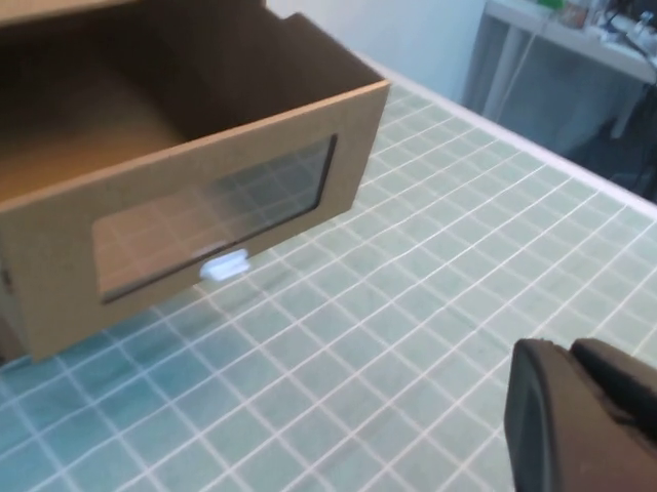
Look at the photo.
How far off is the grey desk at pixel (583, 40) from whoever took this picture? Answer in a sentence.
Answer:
Along the camera's viewing axis, the grey desk at pixel (583, 40) is 125.7 centimeters out.
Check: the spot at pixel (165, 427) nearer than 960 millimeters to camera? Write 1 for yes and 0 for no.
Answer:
1
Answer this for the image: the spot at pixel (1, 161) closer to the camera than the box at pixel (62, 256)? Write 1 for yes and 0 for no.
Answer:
0
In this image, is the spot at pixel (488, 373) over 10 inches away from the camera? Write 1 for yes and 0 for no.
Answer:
1
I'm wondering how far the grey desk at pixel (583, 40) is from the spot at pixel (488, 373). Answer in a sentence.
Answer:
From the spot at pixel (488, 373) to the grey desk at pixel (583, 40) it is 93.7 centimeters.
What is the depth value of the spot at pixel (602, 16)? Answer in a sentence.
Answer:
Along the camera's viewing axis, the spot at pixel (602, 16) is 130.2 centimeters out.
